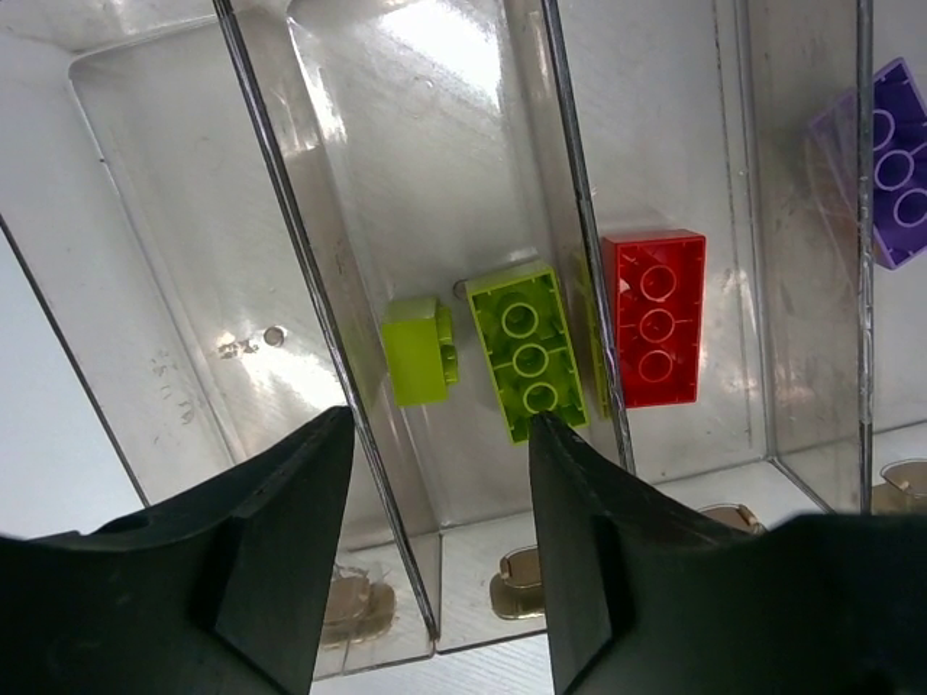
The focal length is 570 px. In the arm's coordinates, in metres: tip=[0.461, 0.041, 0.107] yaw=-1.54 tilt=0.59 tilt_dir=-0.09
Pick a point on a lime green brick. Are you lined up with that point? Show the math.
Lime green brick: at (516, 304)
Where the gripper would land: (430, 365)
Offset right in the picture ≈ 0.031 m
Offset up in the picture ≈ 0.019 m
Picture right, in the arm's axes = (cos(yaw), sin(yaw)) = (cos(-1.54), sin(-1.54)) = (0.031, -1.000)
Picture up, in the arm's axes = (-sin(yaw), cos(yaw)) = (1.000, 0.031)
Move = offset right * picture right + offset up * picture up = 0.031 * (0.031, -1.000) + 0.019 * (1.000, 0.031) = (0.020, -0.030) m
Goal = tip + move = (0.461, 0.041) + (0.020, -0.030) = (0.481, 0.011) m
Distance to move = sqrt(0.020^2 + (-0.030)^2) = 0.036 m
Lined up (within 0.02 m)? 0.036 >= 0.02, so no
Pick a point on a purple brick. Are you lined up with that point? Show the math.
Purple brick: at (900, 126)
Where the gripper would land: (430, 365)
Offset right in the picture ≈ 0.159 m
Offset up in the picture ≈ 0.079 m
Picture right, in the arm's axes = (cos(yaw), sin(yaw)) = (cos(-1.54), sin(-1.54)) = (0.031, -1.000)
Picture up, in the arm's axes = (-sin(yaw), cos(yaw)) = (1.000, 0.031)
Move = offset right * picture right + offset up * picture up = 0.159 * (0.031, -1.000) + 0.079 * (1.000, 0.031) = (0.084, -0.157) m
Goal = tip + move = (0.461, 0.041) + (0.084, -0.157) = (0.545, -0.116) m
Distance to move = sqrt(0.084^2 + (-0.157)^2) = 0.178 m
Lined up (within 0.02 m)? 0.178 >= 0.02, so no
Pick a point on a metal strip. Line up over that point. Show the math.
Metal strip: at (239, 57)
Where the gripper would land: (430, 365)
Offset right in the picture ≈ -0.049 m
Offset up in the picture ≈ 0.092 m
Picture right, in the arm's axes = (cos(yaw), sin(yaw)) = (cos(-1.54), sin(-1.54)) = (0.031, -1.000)
Picture up, in the arm's axes = (-sin(yaw), cos(yaw)) = (1.000, 0.031)
Move = offset right * picture right + offset up * picture up = -0.049 * (0.031, -1.000) + 0.092 * (1.000, 0.031) = (0.090, 0.052) m
Goal = tip + move = (0.461, 0.041) + (0.090, 0.052) = (0.551, 0.093) m
Distance to move = sqrt(0.090^2 + 0.052^2) = 0.104 m
Lined up before the move (within 0.02 m)? 0.104 >= 0.02, so no
